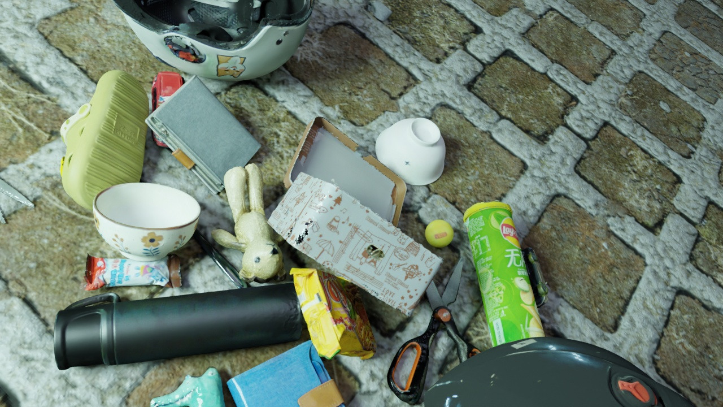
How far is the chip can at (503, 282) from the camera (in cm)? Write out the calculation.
Edges: (486, 202), (518, 339)
Actual size parallel to the image plane ~ 19.5 cm
Apparent size = sqrt((518 - 486)**2 + (339 - 202)**2) = 141 px
Focal length ~ 520 px
Depth = focal length * actual size / apparent size = 520 * 19.5 / 141 = 71.9 cm
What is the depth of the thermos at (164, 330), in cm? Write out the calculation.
Edges: (54, 334), (301, 313)
Actual size parallel to the image plane ~ 27.2 cm
Apparent size = sqrt((301 - 54)**2 + (334 - 313)**2) = 248 px
Depth = focal length * actual size / apparent size = 520 * 27.2 / 248 = 57.0 cm
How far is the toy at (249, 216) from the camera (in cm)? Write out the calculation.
Edges: (226, 171), (263, 282)
Actual size parallel to the image plane ~ 14.7 cm
Apparent size = sqrt((263 - 226)**2 + (282 - 171)**2) = 117 px
Depth = focal length * actual size / apparent size = 520 * 14.7 / 117 = 65.3 cm
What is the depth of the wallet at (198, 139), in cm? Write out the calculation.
Edges: (174, 92), (243, 166)
Actual size parallel to the image plane ~ 13.5 cm
Apparent size = sqrt((243 - 174)**2 + (166 - 92)**2) = 101 px
Depth = focal length * actual size / apparent size = 520 * 13.5 / 101 = 69.5 cm
